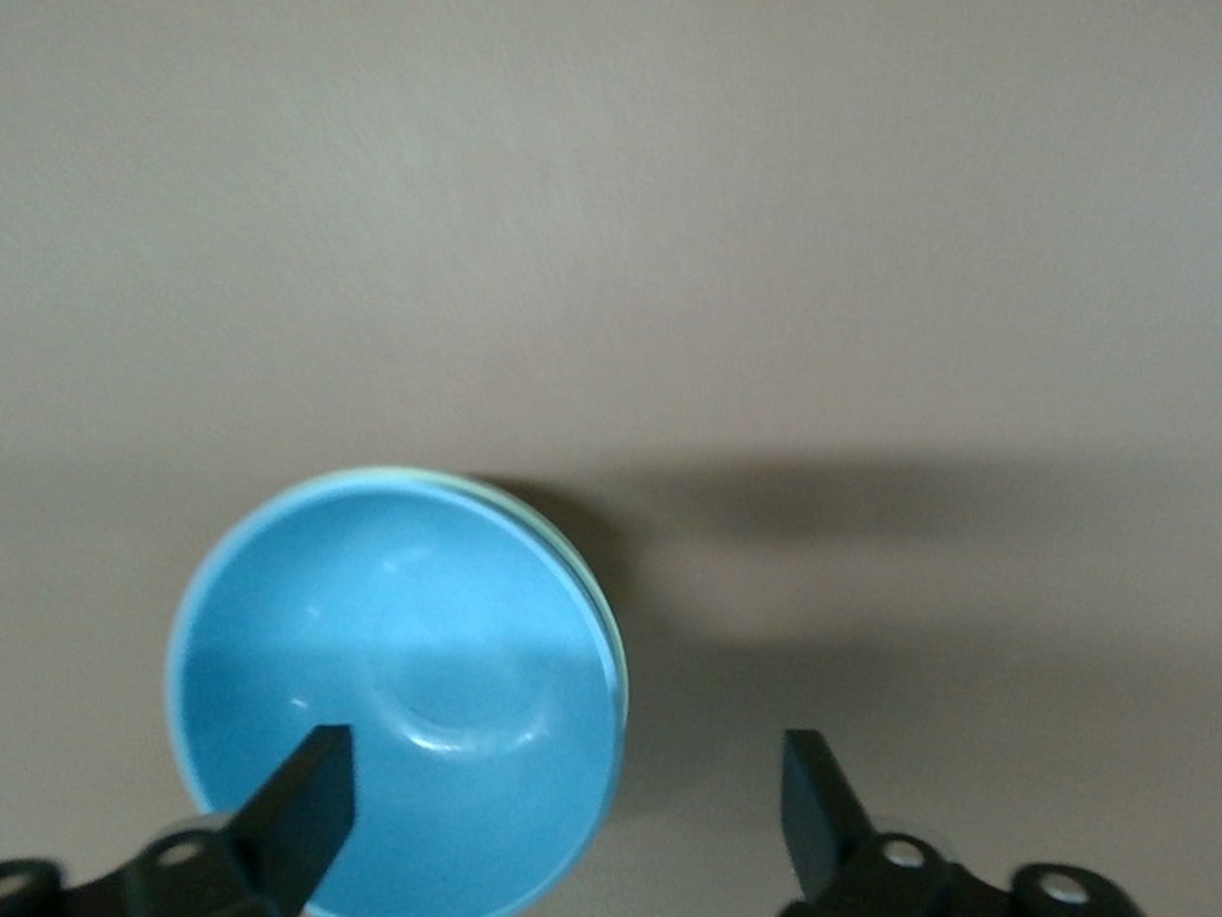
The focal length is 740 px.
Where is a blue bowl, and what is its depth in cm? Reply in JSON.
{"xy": [401, 688], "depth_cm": 27.1}
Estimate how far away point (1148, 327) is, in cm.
25.1
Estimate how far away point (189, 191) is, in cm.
26.1
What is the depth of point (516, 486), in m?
0.273
